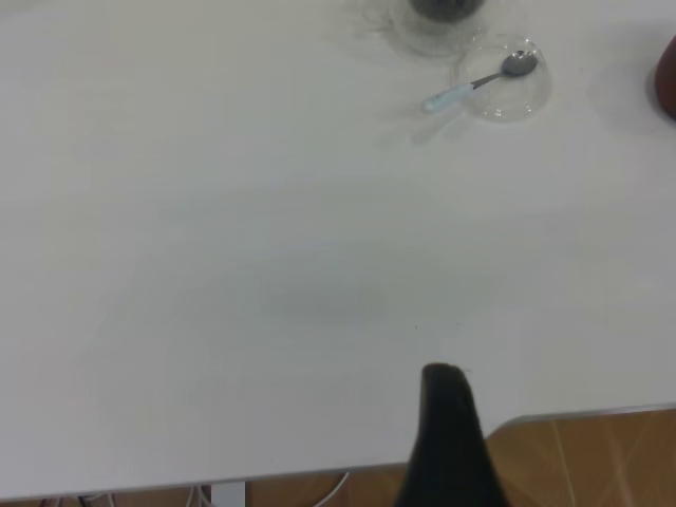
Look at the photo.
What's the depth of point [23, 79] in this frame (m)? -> 0.592 metres
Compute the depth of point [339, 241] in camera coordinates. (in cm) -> 52.2 centimetres
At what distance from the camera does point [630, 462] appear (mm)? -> 1330 millimetres
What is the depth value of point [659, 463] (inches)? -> 52.2 inches
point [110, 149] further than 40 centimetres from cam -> yes
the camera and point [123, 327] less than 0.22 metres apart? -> no
